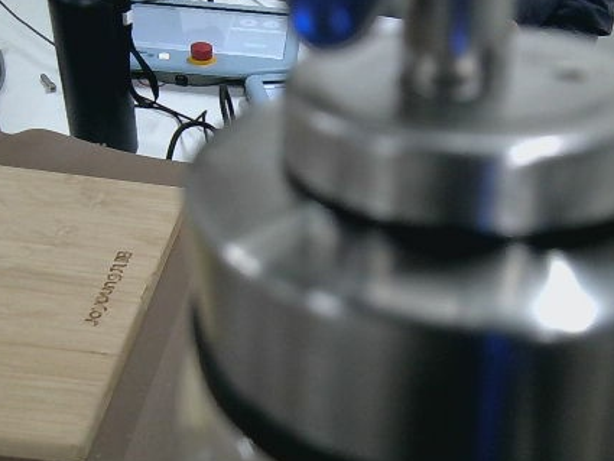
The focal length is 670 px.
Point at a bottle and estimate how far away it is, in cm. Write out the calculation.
Position in the image: (90, 3)
Endpoints: (54, 43), (129, 39)
Apparent size = √((129 - 54)² + (43 - 39)²) = 75 px
Actual size ≈ 7.2 cm
Depth = focal length · actual size / apparent size = 670 · 7.2 / 75 = 64.3 cm
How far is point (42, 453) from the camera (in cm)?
35.1
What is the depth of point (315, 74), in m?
0.31
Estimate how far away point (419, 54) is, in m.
0.26
